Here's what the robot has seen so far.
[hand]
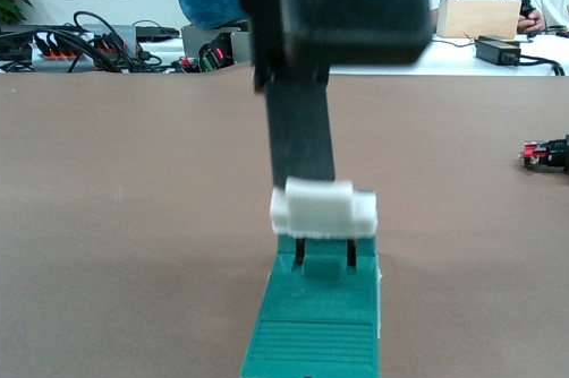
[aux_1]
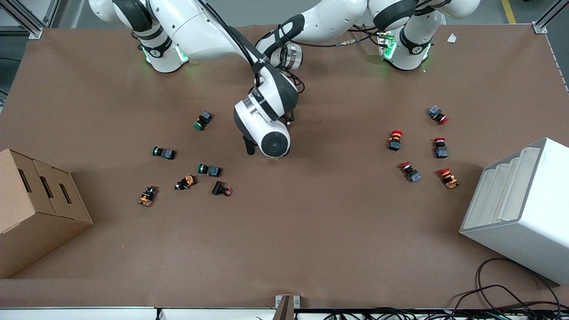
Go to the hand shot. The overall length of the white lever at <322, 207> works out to 4 cm.
